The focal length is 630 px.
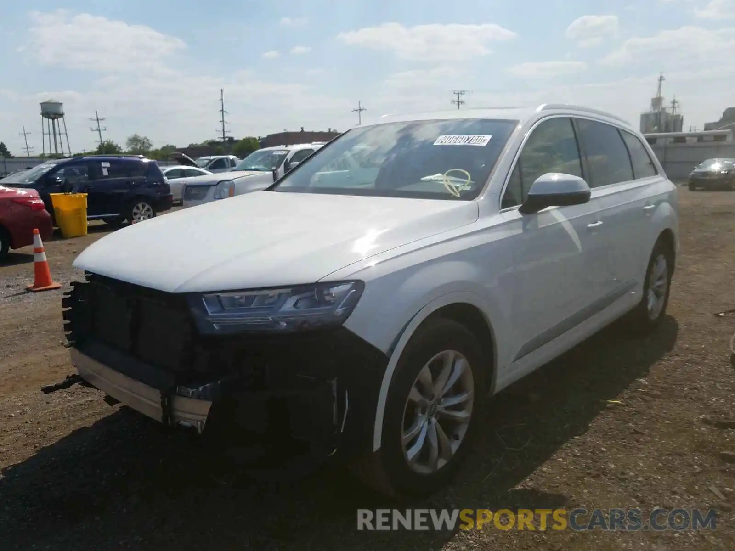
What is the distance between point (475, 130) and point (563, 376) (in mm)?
1883

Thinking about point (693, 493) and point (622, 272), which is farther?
point (622, 272)

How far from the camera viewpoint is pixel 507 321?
3.19 m

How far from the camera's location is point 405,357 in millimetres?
2561

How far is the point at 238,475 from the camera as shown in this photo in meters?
2.36

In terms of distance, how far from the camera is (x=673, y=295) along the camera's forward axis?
6.77m

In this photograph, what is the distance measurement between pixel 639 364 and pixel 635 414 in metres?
0.92

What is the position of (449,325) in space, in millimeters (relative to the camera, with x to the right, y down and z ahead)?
(365, 223, 2785)

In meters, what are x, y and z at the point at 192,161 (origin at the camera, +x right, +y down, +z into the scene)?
(-8.16, -5.32, 29.28)

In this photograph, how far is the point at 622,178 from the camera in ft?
15.3

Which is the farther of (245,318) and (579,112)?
(579,112)

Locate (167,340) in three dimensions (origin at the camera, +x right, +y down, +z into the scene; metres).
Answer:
(-0.81, 0.26, 2.54)

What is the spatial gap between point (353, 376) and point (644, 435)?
6.72 ft

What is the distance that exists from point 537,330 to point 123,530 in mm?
2278

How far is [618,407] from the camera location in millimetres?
3902

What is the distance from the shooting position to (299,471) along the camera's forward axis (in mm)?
2340

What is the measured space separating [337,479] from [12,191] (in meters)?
8.79

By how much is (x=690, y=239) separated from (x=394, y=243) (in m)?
10.3

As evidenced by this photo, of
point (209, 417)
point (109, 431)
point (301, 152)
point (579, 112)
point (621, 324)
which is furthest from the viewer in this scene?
point (301, 152)

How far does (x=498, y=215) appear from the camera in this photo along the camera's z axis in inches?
127

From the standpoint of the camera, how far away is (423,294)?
2.63 m

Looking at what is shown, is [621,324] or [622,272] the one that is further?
[621,324]

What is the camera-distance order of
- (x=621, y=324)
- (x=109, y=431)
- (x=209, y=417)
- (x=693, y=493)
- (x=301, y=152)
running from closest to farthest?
1. (x=209, y=417)
2. (x=693, y=493)
3. (x=109, y=431)
4. (x=621, y=324)
5. (x=301, y=152)
